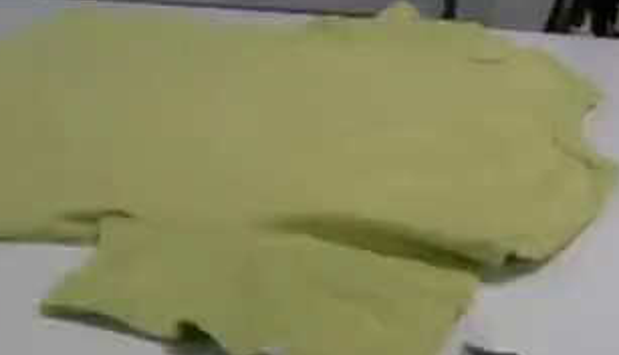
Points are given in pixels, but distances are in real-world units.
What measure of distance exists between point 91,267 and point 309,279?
0.093 metres

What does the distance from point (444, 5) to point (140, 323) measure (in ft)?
2.864

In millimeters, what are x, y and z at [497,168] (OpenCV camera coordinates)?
(102, -5, 356)

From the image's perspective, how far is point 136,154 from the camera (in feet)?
1.298

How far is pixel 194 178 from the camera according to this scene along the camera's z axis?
367mm

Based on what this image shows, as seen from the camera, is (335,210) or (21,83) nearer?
(335,210)

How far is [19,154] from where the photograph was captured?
39.6 cm

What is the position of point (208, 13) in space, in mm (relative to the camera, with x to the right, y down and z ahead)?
(-105, -172, 733)

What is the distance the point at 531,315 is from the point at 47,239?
0.219 m

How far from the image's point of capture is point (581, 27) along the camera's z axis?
3.866 ft

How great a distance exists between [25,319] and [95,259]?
40 mm

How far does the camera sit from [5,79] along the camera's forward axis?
1.719ft

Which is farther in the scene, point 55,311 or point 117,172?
point 117,172

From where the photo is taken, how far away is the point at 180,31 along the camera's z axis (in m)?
0.654

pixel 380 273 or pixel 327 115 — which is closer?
pixel 380 273

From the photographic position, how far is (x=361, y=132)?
0.416 m

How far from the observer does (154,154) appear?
396 millimetres

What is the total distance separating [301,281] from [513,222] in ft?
0.342

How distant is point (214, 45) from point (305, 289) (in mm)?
387

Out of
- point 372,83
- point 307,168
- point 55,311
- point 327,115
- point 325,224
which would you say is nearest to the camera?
point 55,311

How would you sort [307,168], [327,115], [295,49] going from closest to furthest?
1. [307,168]
2. [327,115]
3. [295,49]

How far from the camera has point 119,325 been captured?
0.256 m

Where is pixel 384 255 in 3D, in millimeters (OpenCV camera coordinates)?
(34, 35, 296)
